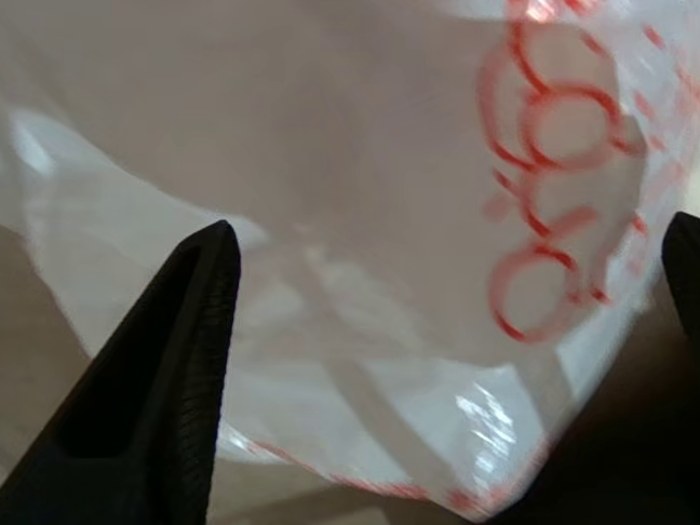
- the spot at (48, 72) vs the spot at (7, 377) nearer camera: The spot at (48, 72)
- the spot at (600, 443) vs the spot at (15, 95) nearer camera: The spot at (15, 95)
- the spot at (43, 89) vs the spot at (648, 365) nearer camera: The spot at (43, 89)
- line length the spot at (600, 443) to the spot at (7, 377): 39 centimetres
